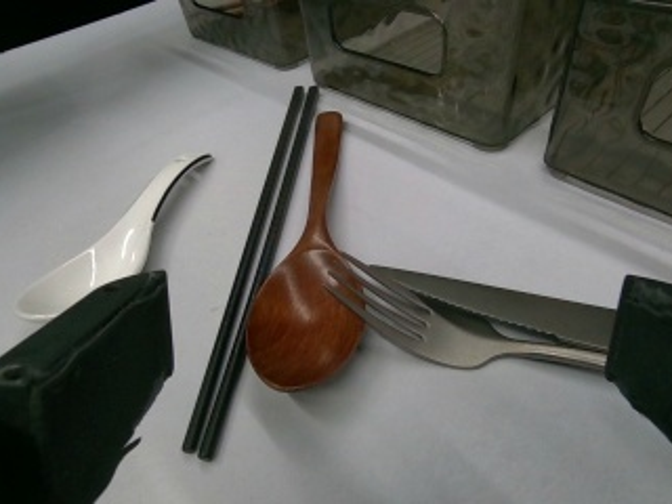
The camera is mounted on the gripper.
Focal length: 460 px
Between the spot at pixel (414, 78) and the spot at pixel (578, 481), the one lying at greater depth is the spot at pixel (414, 78).
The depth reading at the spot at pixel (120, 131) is 12.3 inches.
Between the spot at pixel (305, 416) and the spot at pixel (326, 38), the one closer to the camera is the spot at pixel (305, 416).
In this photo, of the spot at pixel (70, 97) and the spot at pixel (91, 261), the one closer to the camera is the spot at pixel (91, 261).
